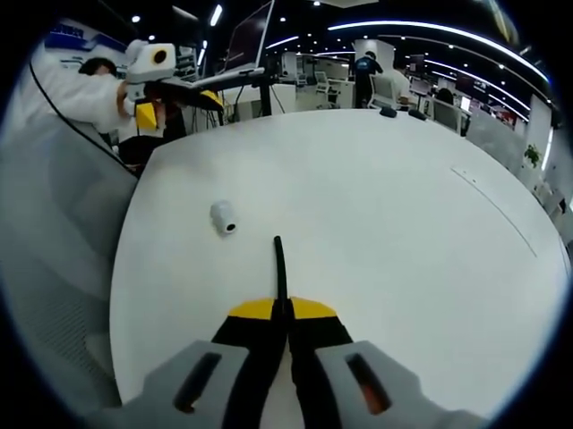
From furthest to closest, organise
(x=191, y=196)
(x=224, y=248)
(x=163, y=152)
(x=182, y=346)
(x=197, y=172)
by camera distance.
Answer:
1. (x=163, y=152)
2. (x=197, y=172)
3. (x=191, y=196)
4. (x=224, y=248)
5. (x=182, y=346)

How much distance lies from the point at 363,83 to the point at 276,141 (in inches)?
133.49

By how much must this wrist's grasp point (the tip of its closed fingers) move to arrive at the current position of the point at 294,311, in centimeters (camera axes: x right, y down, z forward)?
(0.0, -1.1, -3.5)

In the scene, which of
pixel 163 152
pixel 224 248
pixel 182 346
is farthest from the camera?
pixel 163 152

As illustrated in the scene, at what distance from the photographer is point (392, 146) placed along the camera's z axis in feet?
1.089

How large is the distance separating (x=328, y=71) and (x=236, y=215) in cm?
628.1

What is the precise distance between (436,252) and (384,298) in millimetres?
83

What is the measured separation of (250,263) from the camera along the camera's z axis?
0.486ft

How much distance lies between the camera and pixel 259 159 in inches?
11.22

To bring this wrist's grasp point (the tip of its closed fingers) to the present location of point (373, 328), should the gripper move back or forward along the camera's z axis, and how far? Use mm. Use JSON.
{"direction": "back", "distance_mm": 24}

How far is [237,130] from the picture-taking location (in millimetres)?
415

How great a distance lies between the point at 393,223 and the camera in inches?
6.77

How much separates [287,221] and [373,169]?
0.546ft

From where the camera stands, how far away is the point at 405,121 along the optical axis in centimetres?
54.5

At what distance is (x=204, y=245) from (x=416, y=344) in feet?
0.643

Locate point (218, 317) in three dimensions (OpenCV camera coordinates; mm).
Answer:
(-47, 72, 113)

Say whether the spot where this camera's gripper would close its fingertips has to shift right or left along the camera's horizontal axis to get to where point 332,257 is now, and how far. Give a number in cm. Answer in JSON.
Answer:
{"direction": "right", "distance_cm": 3.4}

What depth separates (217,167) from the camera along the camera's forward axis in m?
0.276

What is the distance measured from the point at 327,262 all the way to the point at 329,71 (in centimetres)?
633.3

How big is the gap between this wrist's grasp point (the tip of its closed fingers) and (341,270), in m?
0.046

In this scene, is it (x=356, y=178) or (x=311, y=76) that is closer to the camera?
(x=356, y=178)

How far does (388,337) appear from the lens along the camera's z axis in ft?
0.310

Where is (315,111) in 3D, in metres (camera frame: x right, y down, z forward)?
(0.098, -0.344, 0.547)

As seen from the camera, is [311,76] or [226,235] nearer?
[226,235]

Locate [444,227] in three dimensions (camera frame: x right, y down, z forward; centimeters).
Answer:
(18.5, 1.4, 16.2)

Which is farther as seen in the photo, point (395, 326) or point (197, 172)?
point (197, 172)

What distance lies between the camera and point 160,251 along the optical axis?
15.8cm
